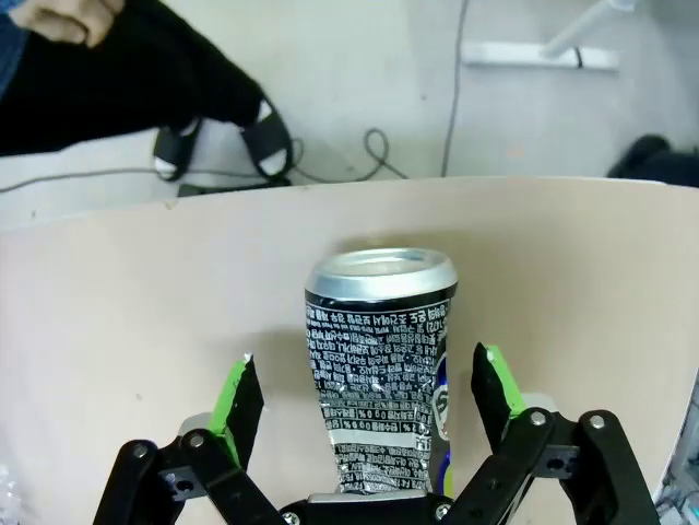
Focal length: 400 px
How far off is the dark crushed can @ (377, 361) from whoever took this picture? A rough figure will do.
12 centimeters
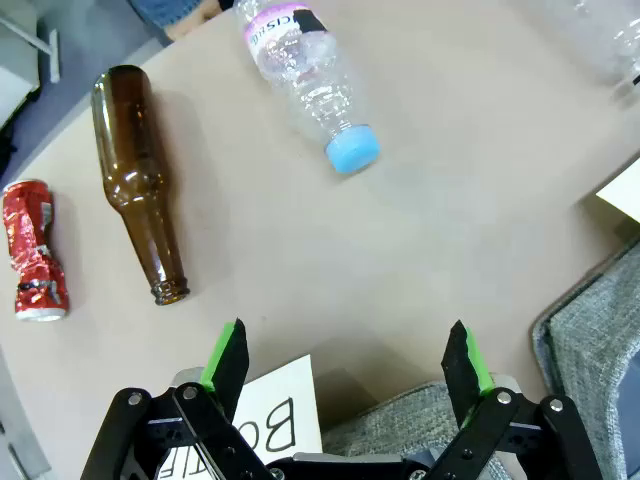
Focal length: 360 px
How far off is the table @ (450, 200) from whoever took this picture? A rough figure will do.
24 centimeters
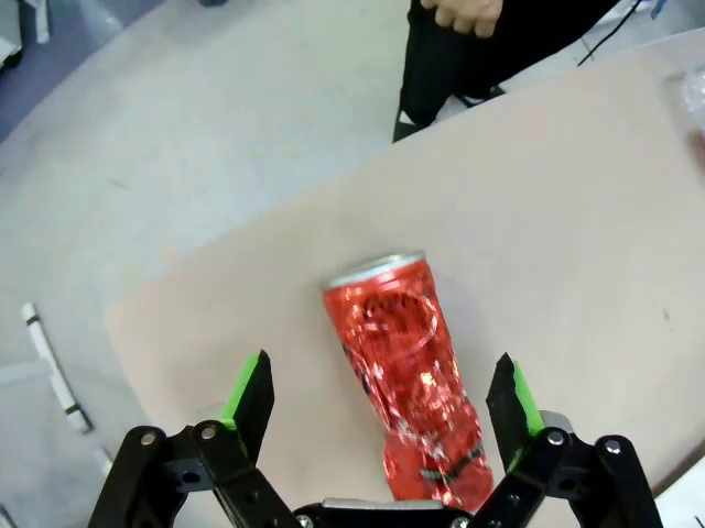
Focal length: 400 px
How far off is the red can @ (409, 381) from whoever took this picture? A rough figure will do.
16 centimeters
